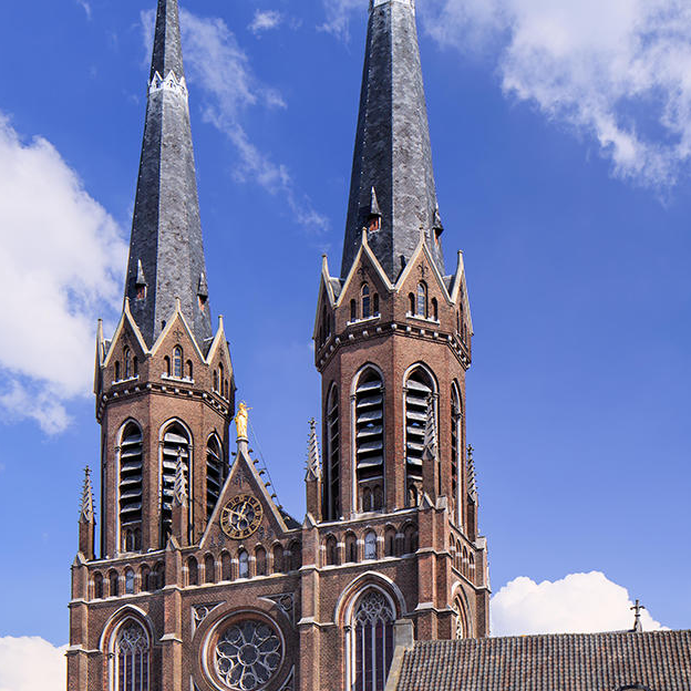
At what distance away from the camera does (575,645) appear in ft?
154

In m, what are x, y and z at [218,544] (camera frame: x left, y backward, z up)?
(6.16, -69.37, -9.66)

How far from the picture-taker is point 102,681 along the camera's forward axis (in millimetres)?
69908

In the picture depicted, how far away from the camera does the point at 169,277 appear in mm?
77657

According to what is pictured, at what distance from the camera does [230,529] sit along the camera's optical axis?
69.7 m

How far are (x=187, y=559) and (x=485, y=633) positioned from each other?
1483cm

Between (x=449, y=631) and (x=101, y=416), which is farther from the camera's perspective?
(x=101, y=416)

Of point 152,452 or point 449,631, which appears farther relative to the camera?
point 152,452

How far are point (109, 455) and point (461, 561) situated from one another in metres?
20.0

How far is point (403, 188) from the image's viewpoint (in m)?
72.2

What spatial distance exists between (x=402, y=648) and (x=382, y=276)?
24.7 meters

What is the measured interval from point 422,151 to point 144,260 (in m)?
16.4

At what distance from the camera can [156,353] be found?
245ft

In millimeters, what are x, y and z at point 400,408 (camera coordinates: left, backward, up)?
(-2533, -66692, -2915)

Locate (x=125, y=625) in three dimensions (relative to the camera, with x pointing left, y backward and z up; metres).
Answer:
(10.91, -70.63, -13.88)

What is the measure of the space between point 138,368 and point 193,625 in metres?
14.2

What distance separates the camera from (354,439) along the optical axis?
67.5 m

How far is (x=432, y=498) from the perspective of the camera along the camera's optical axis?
211 feet

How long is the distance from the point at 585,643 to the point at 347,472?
72.0 ft

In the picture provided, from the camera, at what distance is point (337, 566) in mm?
64778

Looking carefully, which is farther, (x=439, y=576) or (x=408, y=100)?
(x=408, y=100)
